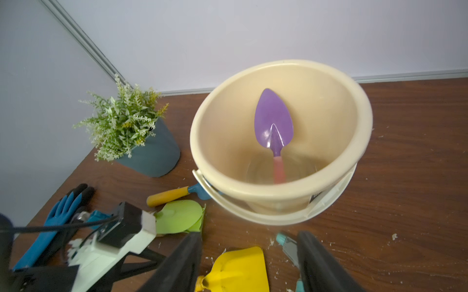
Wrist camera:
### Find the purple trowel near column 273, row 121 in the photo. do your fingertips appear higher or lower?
lower

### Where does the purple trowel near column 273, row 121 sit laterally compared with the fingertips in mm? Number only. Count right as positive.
+55

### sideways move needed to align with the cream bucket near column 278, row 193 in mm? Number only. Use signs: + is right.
+34

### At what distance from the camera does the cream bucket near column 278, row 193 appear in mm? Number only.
152

